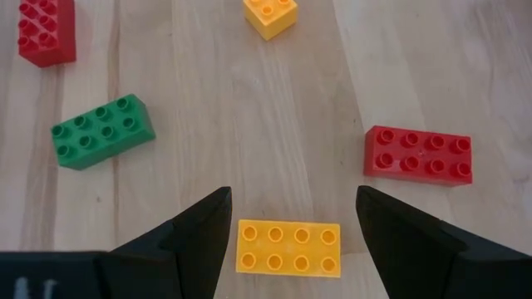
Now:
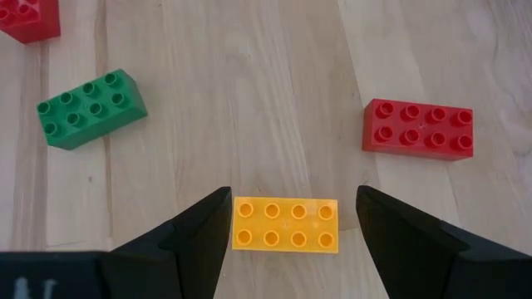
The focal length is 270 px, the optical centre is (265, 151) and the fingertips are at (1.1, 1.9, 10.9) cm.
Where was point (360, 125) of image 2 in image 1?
[361, 151]
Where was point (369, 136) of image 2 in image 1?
[370, 162]
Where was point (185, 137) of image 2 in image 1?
[192, 159]
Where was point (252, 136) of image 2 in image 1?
[257, 160]
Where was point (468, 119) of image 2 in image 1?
[466, 146]
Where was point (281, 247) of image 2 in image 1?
[284, 271]
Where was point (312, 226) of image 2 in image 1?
[315, 250]
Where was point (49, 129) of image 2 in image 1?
[62, 150]
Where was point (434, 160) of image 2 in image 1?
[434, 187]
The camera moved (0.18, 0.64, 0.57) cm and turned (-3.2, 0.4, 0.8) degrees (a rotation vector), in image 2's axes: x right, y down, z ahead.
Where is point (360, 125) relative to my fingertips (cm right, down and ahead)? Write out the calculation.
Match in image 1: (361, 151)
Lens distortion: small
Corrected for the turn = (361, 151) rotated by (3.2, -0.4, -0.8) degrees = (359, 135)
Disparity in y = 135 − 125 = 10 px
Pixels from centre = 135 − 151 = -16 px
Depth = (focal length × move down − pixels from centre × move ahead) / disparity = (270 × 0.64 − (-16) × 0.57) / 10 = (172.8 − (-9.12)) / 10 = 181.92 / 10 = 18.2 cm
Right of the camera = (x − centre x) × depth / focal length = (360 − 265) × 18.2 / 270 = 6.4 cm
Down from the camera = (y − centre y) × depth / focal length = (125 − 151) × 18.2 / 270 = -1.8 cm
Offset = (right, down, depth) − fingertips = (6.4, -1.8, 18.2) − (1.1, 1.9, 10.9) = (5.3, -3.7, 7.3) cm
Between the fingers? no
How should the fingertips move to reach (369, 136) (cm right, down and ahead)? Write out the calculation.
Match in image 1: (370, 162)
Lens distortion: small
Corrected for the turn = (370, 162) rotated by (3.2, -0.4, -0.8) degrees = (368, 145)
Disparity in y = 145 − 136 = 9 px, too small to triangulate
Depth ≈ 17.4 cm
Right of the camera = (x − centre x) × depth / focal length = (369 − 265) × 17.4 / 270 = 6.7 cm
Down from the camera = (y − centre y) × depth / focal length = (136 − 151) × 17.4 / 270 = -1.0 cm
Offset = (right, down, depth) − fingertips = (6.7, -1.0, 17.4) − (1.1, 1.9, 10.9) = (5.6, -2.9, 6.5) cm
Between the fingers? no
